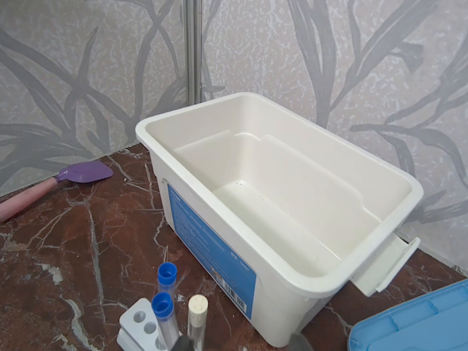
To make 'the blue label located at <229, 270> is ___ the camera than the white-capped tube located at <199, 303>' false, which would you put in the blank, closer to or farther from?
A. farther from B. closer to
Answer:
B.
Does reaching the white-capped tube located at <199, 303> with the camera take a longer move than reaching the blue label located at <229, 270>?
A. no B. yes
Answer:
A.
